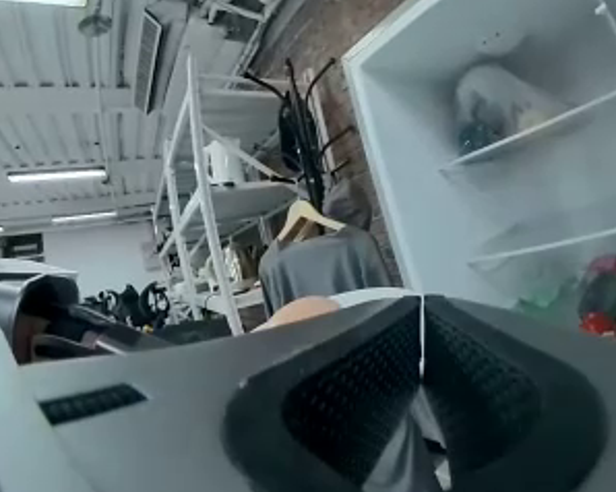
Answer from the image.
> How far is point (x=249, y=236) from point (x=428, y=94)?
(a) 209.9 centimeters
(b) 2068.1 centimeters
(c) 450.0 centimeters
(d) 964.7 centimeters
(a) 209.9 centimeters
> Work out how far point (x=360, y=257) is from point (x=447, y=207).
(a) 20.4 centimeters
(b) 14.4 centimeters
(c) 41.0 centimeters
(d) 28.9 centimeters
(d) 28.9 centimeters
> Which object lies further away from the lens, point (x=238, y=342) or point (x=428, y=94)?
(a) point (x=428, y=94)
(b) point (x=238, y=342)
(a) point (x=428, y=94)
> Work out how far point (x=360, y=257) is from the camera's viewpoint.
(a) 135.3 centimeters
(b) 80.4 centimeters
(b) 80.4 centimeters
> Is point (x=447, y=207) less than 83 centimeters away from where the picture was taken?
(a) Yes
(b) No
(a) Yes
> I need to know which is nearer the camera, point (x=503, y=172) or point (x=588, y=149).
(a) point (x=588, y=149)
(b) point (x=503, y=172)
(a) point (x=588, y=149)
